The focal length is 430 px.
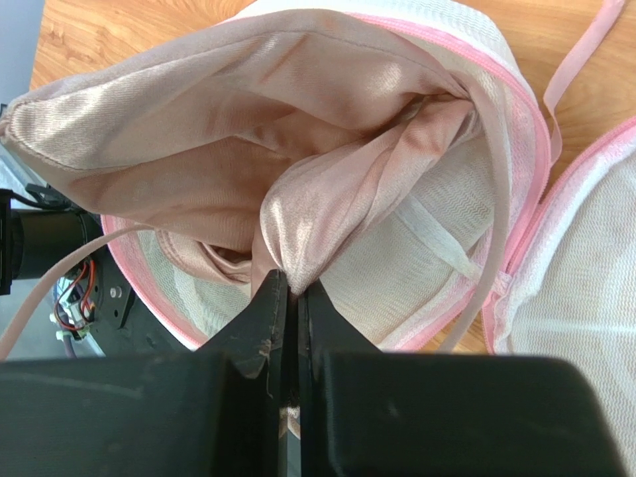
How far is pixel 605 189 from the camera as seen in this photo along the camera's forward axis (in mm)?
165

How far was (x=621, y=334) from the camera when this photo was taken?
16.2cm

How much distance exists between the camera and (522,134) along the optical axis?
153 millimetres

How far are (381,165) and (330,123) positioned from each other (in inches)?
1.00

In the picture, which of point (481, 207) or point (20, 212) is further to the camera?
point (20, 212)

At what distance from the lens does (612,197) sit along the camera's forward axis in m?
0.163

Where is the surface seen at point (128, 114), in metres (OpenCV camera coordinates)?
(-0.050, -0.032, 0.109)

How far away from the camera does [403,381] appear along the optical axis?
1.32 inches

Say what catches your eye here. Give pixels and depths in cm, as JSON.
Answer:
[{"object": "mauve-pink bra", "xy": [218, 129], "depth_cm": 13.2}]

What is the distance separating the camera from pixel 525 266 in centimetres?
17.6

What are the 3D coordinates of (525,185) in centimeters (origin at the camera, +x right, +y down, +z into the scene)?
(7.9, -2.0, 16.5)

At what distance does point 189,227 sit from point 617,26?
0.575 ft

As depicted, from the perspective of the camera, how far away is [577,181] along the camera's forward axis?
0.168 metres

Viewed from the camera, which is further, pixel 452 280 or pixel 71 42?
pixel 71 42

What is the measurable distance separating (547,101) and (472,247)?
0.066 m

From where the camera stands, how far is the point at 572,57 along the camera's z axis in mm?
170

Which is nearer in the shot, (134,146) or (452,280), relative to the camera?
(134,146)

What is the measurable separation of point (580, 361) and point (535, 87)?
0.362 ft
